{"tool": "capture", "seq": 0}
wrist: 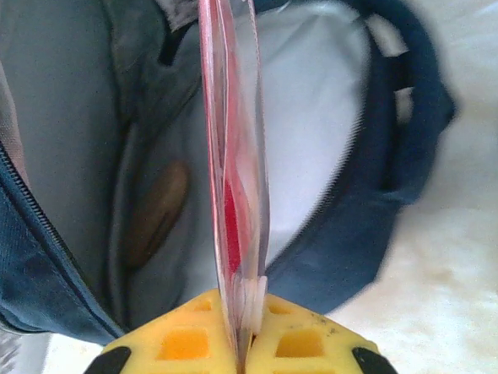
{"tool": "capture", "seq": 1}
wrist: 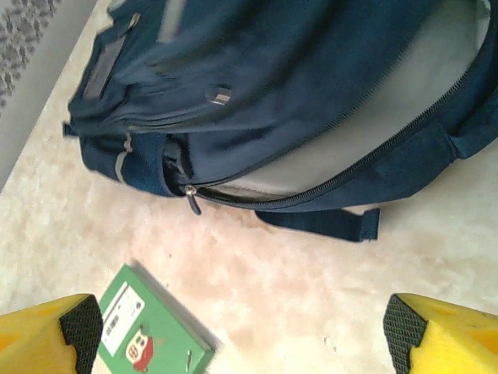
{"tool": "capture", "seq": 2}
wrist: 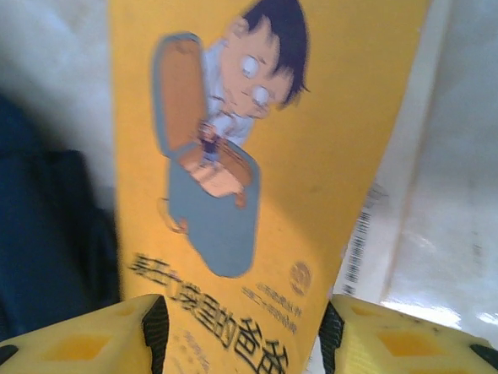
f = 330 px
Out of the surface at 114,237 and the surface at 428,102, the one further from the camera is the surface at 114,237.
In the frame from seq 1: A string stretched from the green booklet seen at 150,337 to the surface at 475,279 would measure 0.290 metres.
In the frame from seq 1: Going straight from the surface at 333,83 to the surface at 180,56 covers 0.090 metres.
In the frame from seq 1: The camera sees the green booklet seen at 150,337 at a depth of 0.329 metres.
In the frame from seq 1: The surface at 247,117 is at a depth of 0.213 metres.
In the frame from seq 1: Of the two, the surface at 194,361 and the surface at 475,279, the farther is the surface at 194,361.
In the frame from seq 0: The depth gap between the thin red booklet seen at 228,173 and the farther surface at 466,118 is 0.189 metres.
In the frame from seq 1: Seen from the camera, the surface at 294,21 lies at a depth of 0.177 metres.
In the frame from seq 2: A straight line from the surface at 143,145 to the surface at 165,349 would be 0.104 metres long.
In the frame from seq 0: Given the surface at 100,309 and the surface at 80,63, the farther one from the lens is the surface at 80,63.
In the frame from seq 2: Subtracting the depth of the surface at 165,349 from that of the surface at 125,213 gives 0.096 metres.
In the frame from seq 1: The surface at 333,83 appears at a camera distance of 0.192 metres.
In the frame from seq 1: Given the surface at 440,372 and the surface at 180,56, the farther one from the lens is the surface at 180,56.
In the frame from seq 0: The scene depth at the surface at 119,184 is 0.388 metres.
